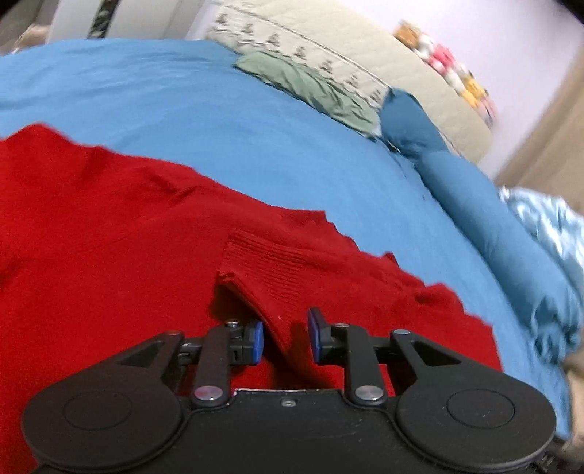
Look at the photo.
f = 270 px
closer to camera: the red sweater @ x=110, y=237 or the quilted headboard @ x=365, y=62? Checking the red sweater @ x=110, y=237 against the quilted headboard @ x=365, y=62, the one with less depth is the red sweater.
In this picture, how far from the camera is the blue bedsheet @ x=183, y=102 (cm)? The camera sees the blue bedsheet @ x=183, y=102 at a depth of 34.7cm.
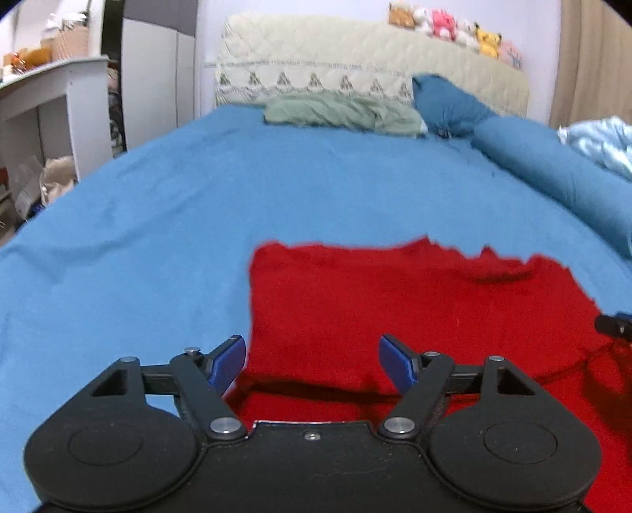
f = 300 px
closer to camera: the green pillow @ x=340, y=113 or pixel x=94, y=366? Checking the green pillow @ x=340, y=113 against pixel x=94, y=366, the one with less depth is pixel x=94, y=366.
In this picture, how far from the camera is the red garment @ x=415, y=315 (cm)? The camera sees the red garment @ x=415, y=315 at a depth of 23.7cm.
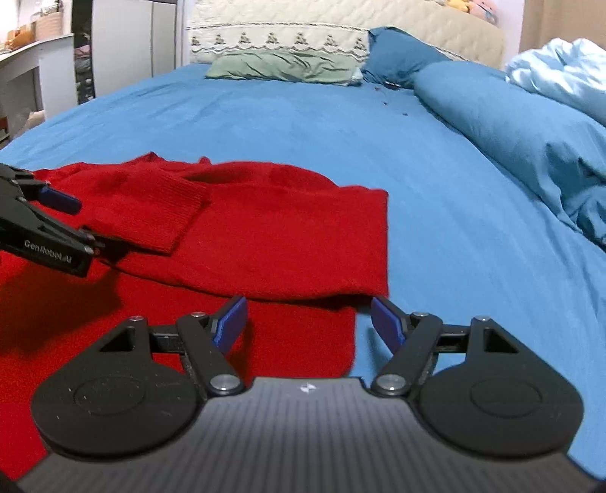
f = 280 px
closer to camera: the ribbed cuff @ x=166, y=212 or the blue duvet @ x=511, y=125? Checking the ribbed cuff @ x=166, y=212 against the blue duvet @ x=511, y=125, the one with less depth is the ribbed cuff.
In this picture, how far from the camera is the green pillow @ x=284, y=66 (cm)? The camera sees the green pillow @ x=284, y=66 at a depth of 98.8cm.
